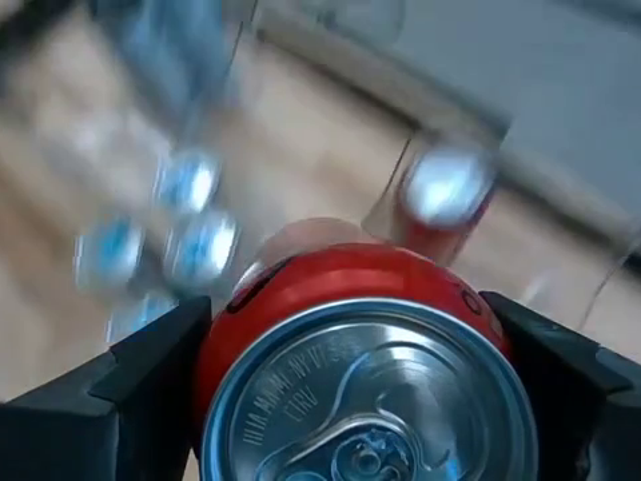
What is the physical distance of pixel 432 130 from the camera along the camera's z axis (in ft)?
1.52

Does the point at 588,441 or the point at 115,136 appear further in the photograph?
the point at 115,136

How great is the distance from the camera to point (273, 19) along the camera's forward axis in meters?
0.54

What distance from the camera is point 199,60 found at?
436mm

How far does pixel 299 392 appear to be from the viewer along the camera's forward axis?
72 mm

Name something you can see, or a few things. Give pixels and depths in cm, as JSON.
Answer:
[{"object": "smooth red can", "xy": [359, 381], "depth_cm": 7.2}]

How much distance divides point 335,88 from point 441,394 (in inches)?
18.41

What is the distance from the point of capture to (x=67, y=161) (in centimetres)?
49.0

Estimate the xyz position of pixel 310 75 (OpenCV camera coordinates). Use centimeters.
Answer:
(-1.3, -19.1, 50.6)

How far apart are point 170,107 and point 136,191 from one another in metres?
0.10

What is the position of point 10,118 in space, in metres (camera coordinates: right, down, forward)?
(-0.394, -0.155, 0.521)

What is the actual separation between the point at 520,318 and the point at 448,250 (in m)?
0.27

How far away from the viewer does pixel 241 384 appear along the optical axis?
71 millimetres

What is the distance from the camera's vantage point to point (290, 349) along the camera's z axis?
7.2 cm

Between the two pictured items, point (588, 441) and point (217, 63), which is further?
point (217, 63)

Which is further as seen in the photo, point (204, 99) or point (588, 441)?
point (204, 99)

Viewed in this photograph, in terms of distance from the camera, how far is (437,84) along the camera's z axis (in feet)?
1.86

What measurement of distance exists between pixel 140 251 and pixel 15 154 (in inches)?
13.48
